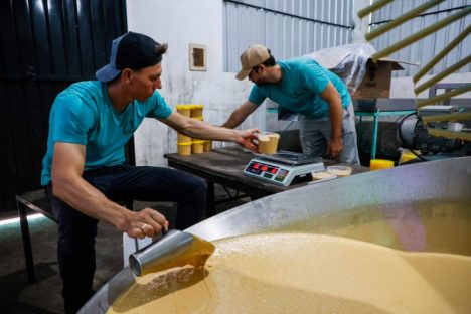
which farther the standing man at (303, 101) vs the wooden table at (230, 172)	The standing man
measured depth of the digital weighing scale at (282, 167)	2.2m
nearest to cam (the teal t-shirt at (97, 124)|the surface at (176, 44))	The teal t-shirt at (97, 124)
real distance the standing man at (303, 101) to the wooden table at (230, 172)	0.9m
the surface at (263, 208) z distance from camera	1.4m
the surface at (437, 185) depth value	1.5m
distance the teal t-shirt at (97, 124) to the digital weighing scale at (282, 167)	0.9m
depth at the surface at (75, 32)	3.5m
